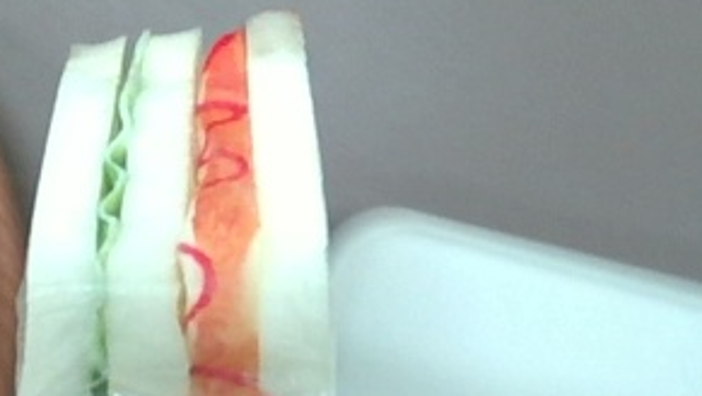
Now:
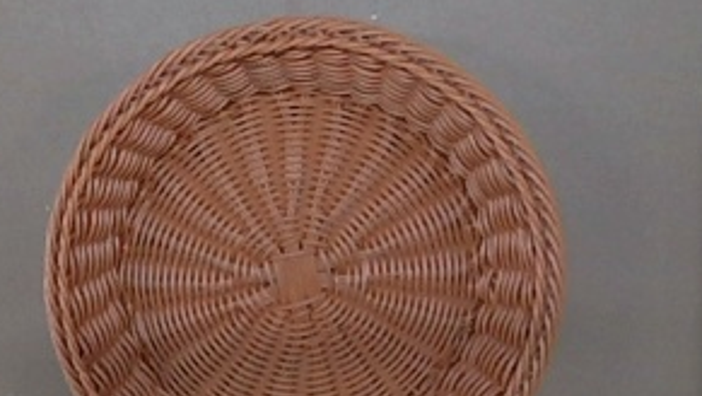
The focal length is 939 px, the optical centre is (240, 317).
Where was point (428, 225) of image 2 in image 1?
out of view
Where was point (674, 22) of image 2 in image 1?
hidden
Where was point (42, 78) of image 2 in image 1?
out of view
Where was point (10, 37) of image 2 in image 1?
out of view
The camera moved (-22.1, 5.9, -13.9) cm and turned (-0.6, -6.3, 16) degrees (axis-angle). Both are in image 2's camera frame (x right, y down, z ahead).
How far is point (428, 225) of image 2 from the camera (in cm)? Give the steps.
In image 1: out of view, so can't triangulate
Depth by eye ≈ 55.6 cm
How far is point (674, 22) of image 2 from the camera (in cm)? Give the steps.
In image 1: hidden, so can't triangulate
Depth by eye ≈ 53.9 cm
